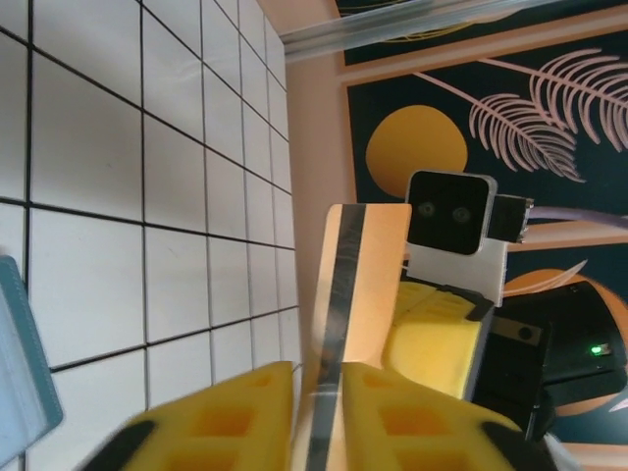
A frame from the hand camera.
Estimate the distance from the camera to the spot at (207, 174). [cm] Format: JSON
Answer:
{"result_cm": 43.0}
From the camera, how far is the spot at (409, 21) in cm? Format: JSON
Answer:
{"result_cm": 72.6}
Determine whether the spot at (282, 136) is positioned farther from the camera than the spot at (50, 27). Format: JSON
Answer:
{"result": true}
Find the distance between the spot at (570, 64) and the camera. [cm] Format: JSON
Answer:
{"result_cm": 65.5}
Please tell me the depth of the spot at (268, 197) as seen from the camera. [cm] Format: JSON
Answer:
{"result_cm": 59.6}
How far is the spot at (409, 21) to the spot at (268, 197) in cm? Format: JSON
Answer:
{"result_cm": 44.8}
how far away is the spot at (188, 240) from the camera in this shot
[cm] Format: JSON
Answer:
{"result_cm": 38.3}
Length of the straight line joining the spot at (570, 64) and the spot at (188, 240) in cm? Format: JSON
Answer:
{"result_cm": 69.3}
